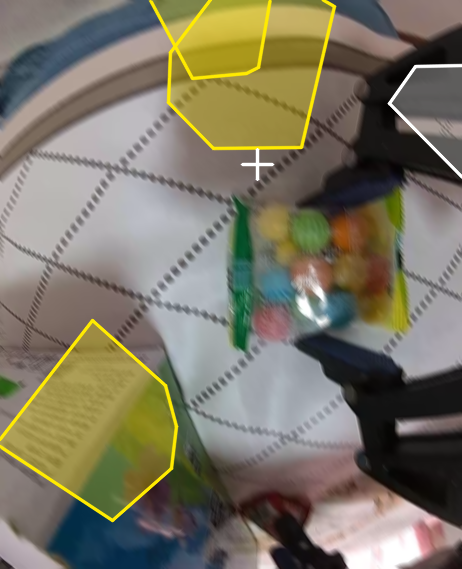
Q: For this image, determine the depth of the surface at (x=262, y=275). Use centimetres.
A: 9.5 centimetres
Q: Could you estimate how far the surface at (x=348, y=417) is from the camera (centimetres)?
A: 12.3 centimetres
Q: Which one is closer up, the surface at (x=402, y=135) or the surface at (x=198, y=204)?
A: the surface at (x=402, y=135)
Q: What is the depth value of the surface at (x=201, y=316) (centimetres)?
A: 11.9 centimetres
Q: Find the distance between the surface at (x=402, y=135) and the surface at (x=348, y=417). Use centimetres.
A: 14.7 centimetres
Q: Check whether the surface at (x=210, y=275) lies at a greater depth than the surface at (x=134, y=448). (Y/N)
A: Y
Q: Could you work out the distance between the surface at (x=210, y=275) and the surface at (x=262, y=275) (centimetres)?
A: 2.9 centimetres
